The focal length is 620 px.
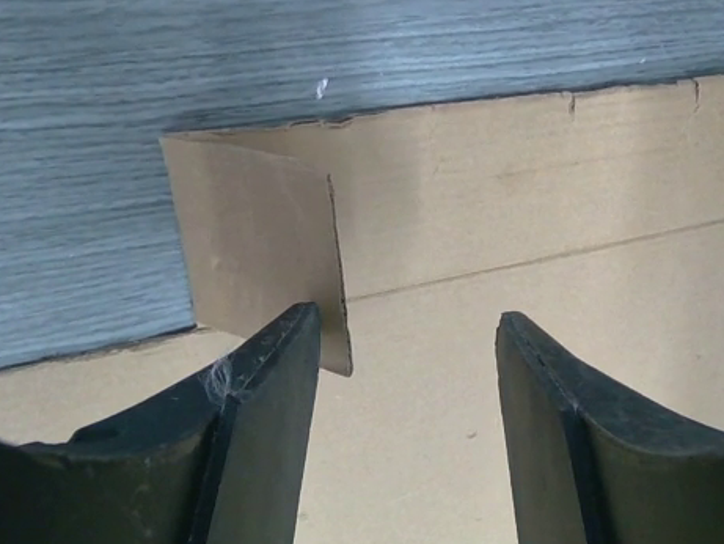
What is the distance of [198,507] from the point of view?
0.232 ft

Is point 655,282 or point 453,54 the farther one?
point 655,282

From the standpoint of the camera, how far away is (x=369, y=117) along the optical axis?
179mm

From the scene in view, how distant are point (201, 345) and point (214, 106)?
0.072 meters

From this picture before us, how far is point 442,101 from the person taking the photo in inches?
7.23

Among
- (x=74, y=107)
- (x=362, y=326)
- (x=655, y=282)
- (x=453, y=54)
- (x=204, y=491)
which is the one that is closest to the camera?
(x=204, y=491)

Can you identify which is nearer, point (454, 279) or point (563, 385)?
point (563, 385)

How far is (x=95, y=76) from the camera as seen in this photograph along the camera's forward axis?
0.155 metres

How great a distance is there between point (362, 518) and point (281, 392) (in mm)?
151

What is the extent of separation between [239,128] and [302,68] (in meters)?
0.024

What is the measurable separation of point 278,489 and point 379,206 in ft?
0.336

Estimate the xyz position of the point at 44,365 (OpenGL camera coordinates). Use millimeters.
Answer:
(-89, -26, -181)

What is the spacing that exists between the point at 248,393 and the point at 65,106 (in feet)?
0.339

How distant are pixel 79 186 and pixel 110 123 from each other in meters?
0.019

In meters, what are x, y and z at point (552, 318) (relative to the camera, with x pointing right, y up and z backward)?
(0.072, -0.018, -0.230)

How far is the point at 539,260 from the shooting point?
0.218 metres

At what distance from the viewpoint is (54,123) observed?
157 millimetres

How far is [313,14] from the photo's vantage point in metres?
0.163

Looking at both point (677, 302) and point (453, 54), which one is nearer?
point (453, 54)

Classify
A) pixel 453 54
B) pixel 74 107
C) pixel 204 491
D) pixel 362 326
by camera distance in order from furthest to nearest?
1. pixel 362 326
2. pixel 453 54
3. pixel 74 107
4. pixel 204 491

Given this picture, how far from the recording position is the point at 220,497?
7.7cm

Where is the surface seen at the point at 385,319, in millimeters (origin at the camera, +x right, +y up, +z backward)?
(8, -16, -208)

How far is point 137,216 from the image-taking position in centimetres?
17.1
